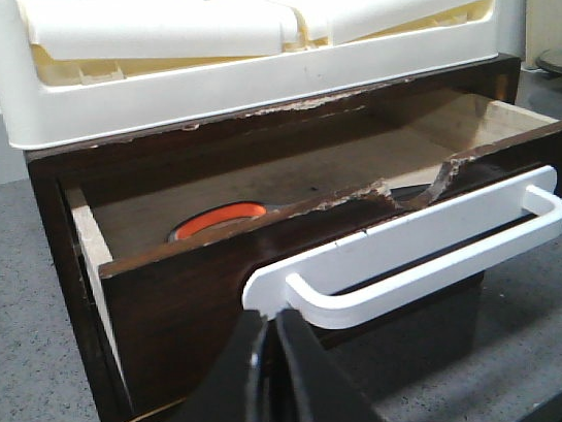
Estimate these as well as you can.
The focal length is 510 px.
Looking through the camera, the point at x=272, y=83 is about 29.9 centimeters away.
Seen from the camera, the point at x=162, y=396 lies at a depth of 22.9 centimeters.
From the viewpoint of this photo, the point at x=495, y=134 is 39.6 centimeters away.
Of the point at x=496, y=116 and the point at x=527, y=18, the camera is closer to the point at x=496, y=116.
The 3D distance between the point at x=495, y=134 and the point at x=162, y=396 comes to 30.8 centimeters.
Relative to the camera, the point at x=1, y=357 sits at a depth of 41.4 centimeters.
